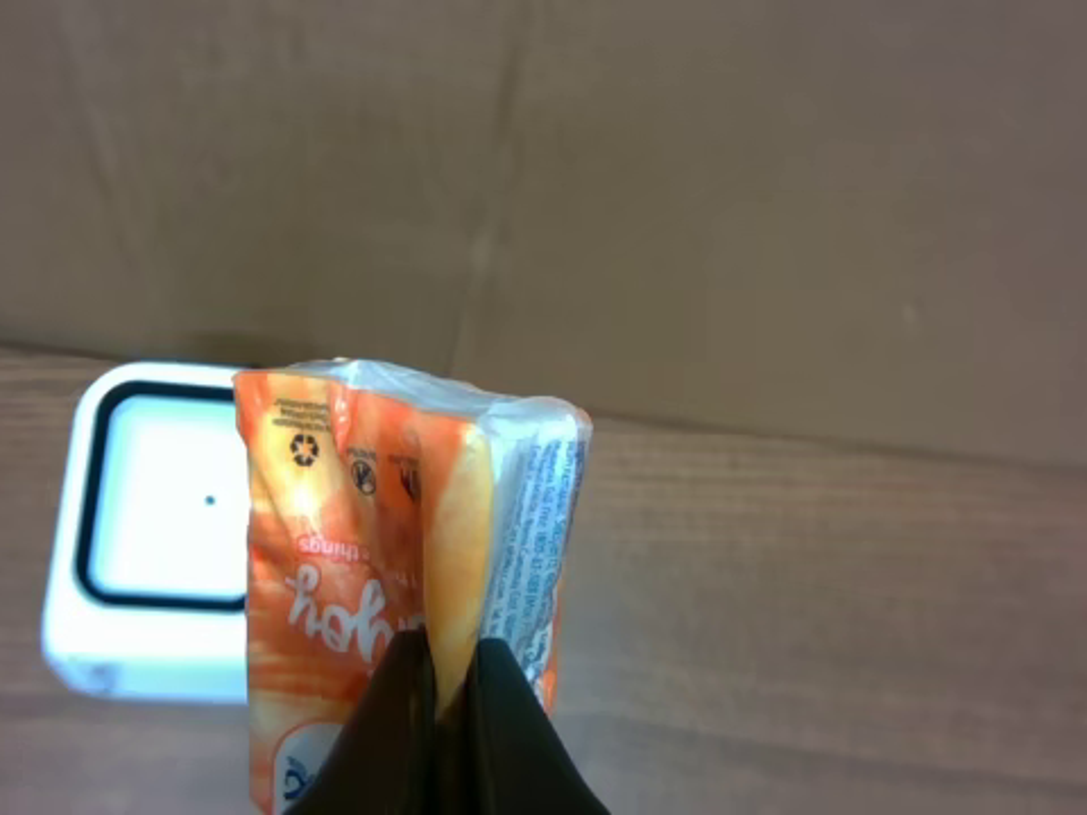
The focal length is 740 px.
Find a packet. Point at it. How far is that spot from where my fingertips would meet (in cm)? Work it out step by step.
Where the fingertips would meet: pixel (458, 674), depth: about 9.5 cm
Packet: pixel (413, 467), depth: about 9.4 cm
Forward = object depth - fingertip depth = 9.4 - 9.5 = -0.1 cm
Right of the fingertips: about -0.6 cm
Down from the fingertips: about -2.7 cm
Straight-line distance = sqrt(forward^2 + right^2 + down^2) = sqrt((-0.1)^2 + (-0.6)^2 + (-2.7)^2) = 2.8 cm
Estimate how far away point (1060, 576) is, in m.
0.39
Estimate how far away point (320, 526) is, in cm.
10.5
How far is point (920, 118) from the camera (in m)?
0.24
